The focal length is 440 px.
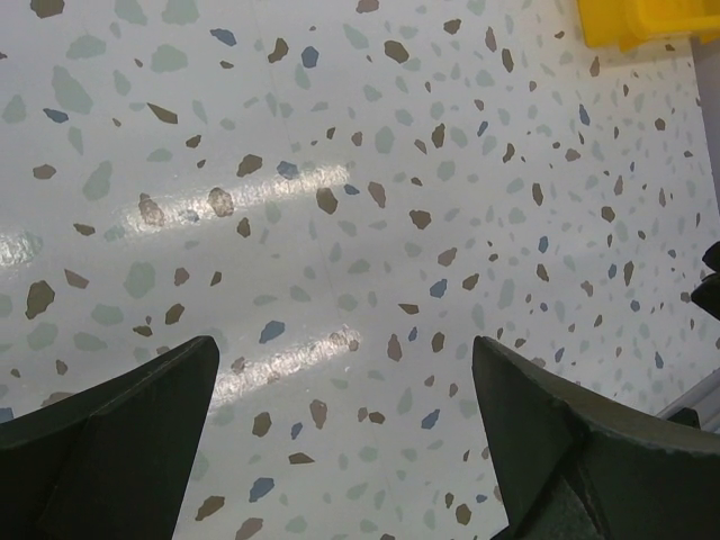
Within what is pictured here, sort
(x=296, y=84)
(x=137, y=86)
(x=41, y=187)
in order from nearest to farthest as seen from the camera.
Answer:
1. (x=41, y=187)
2. (x=137, y=86)
3. (x=296, y=84)

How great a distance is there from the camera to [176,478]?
11.5cm

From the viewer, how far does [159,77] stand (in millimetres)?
258

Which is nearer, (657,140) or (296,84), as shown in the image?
(296,84)

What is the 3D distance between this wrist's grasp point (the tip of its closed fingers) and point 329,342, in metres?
0.160

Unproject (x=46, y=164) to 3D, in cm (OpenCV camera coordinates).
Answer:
(-17.3, -5.9, 23.4)

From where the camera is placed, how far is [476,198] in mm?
363

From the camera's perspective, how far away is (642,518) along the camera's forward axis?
60mm

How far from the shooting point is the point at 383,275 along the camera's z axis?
324 millimetres

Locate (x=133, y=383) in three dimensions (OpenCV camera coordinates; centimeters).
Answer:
(-5.3, 2.5, 9.9)

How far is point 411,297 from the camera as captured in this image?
33.5cm

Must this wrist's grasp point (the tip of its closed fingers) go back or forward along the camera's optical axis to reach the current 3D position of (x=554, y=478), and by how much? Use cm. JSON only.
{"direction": "back", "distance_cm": 6.2}

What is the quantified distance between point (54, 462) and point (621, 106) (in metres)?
0.530

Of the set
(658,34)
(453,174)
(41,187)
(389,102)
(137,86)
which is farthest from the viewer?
(658,34)

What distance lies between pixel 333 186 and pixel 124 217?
0.435 ft

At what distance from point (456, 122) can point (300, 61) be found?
132mm

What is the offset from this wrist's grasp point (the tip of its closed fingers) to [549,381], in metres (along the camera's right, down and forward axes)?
(0.050, 0.000, -0.048)

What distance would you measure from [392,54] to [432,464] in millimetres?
317

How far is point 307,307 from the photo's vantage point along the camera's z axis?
0.299 meters

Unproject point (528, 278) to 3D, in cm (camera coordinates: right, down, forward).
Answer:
(14.3, 0.4, 38.8)

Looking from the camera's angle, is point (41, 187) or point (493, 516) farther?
point (493, 516)

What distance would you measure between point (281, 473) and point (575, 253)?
322mm

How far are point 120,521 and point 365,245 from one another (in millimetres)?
245

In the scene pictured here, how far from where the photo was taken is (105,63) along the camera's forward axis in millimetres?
246

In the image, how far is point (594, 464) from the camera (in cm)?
7.1

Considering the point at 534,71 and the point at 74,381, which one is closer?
the point at 74,381

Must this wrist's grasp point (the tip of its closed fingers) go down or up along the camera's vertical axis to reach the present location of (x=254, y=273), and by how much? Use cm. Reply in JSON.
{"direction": "up", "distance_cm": 2.4}
